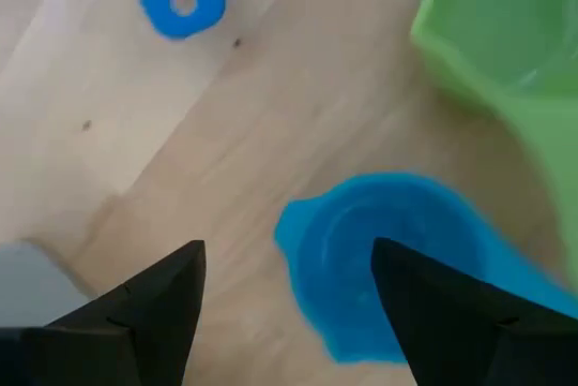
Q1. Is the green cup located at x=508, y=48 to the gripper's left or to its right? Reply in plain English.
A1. right

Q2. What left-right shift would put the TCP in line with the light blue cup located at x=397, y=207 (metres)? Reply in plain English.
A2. From here, 0.040 meters right.

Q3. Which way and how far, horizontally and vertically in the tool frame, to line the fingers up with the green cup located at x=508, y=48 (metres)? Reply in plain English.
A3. The gripper should go 0.085 meters right and 0.064 meters up.

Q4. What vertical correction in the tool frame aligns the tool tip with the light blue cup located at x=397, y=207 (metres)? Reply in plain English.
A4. Move 0.010 meters up.

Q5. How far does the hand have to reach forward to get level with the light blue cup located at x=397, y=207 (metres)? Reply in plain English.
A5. Estimated 0.017 meters.

